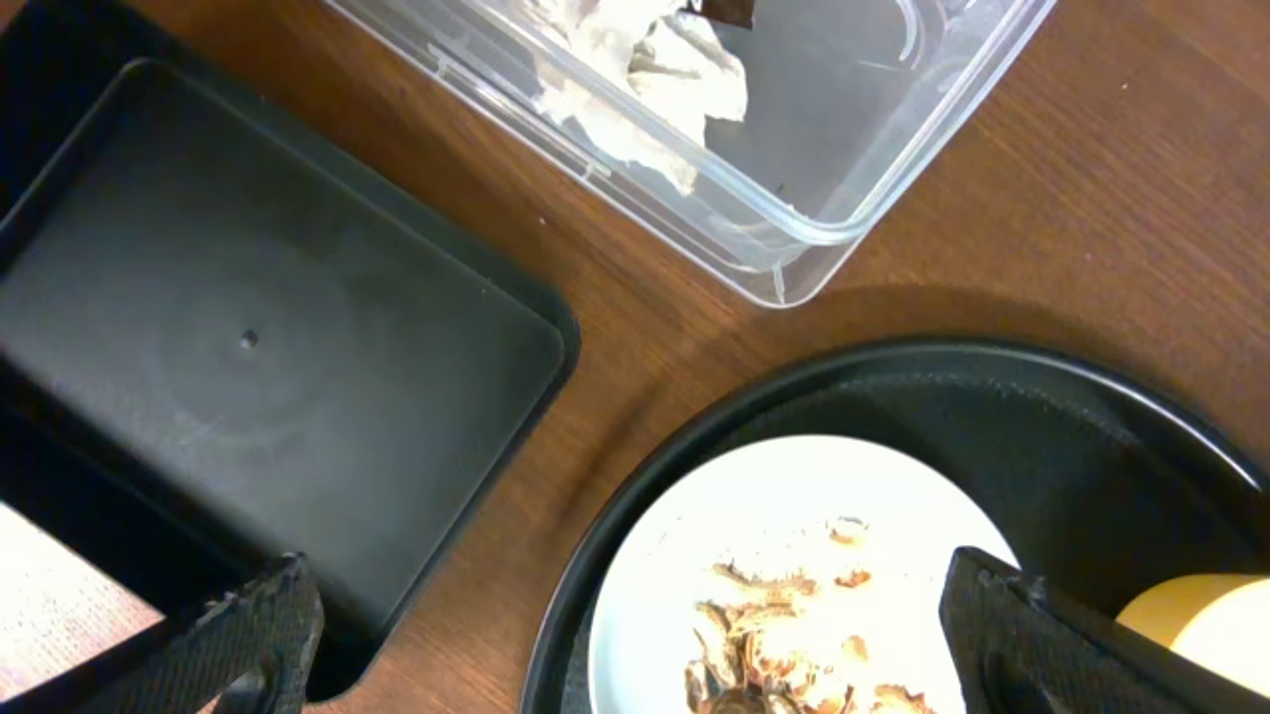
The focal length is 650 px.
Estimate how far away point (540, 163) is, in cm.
30.4
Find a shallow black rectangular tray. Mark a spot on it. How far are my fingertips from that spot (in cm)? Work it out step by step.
Where the fingertips would meet: pixel (630, 587), depth ≈ 9.5 cm
Shallow black rectangular tray: pixel (288, 363), depth ≈ 29.3 cm
Ahead = object depth - fingertip depth = 29.3 - 9.5 = 19.8 cm
Right of the fingertips ≈ -15.8 cm
Down from the fingertips ≈ -3.2 cm
Distance = √(ahead² + right² + down²) = √(19.8² + (-15.8)² + (-3.2)²) = 25.5 cm
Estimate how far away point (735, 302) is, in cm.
30.0
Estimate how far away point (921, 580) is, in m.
0.278
